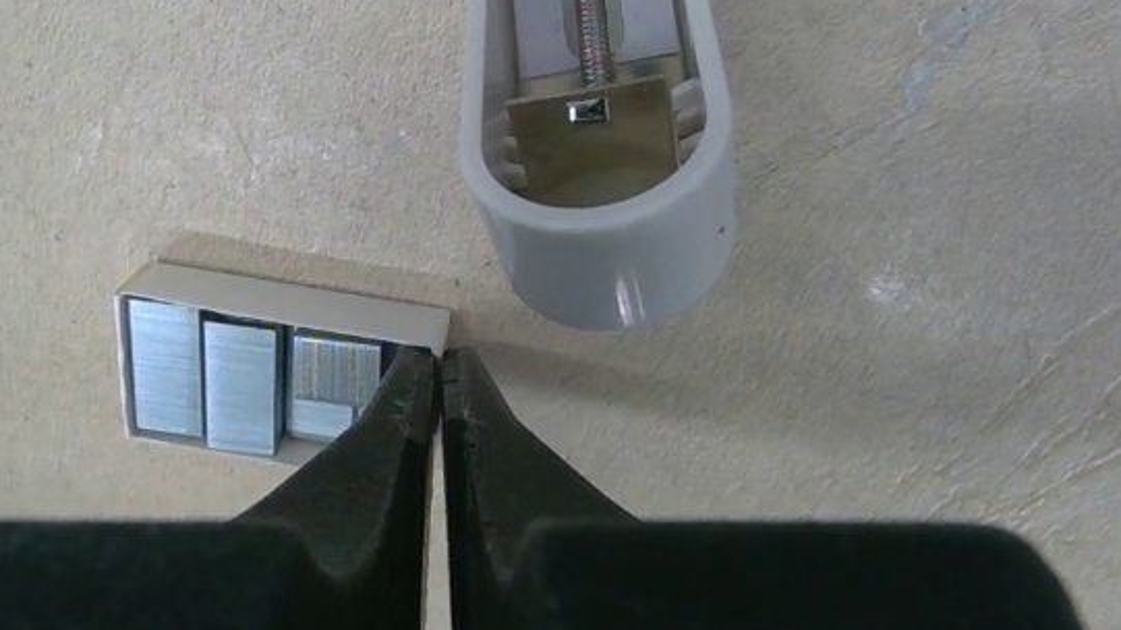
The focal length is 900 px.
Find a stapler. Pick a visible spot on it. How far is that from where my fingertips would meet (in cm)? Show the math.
Where the fingertips would meet: pixel (438, 364), depth ≈ 15.0 cm
Stapler: pixel (601, 268), depth ≈ 7.0 cm
Forward = object depth − fingertip depth = 7.0 − 15.0 = -8.0 cm
Right of the fingertips ≈ 1.4 cm
Down from the fingertips ≈ -1.5 cm
Straight-line distance = √(forward² + right² + down²) = √((-8.0)² + 1.4² + (-1.5)²) = 8.3 cm
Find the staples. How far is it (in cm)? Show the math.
Position in the image: (208, 378)
Opposite edges: (204, 386), (282, 386)
Span in pixels = 282 − 204 = 78 px
Real span ≈ 1.4 cm
Distance from the camera = focal length × real span / span in pixels = 900 × 1.4 / 78 = 16.2 cm
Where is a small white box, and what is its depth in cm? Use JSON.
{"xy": [268, 303], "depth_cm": 15.3}
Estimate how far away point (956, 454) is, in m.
0.151
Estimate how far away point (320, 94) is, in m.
0.142
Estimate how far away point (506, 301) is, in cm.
15.2
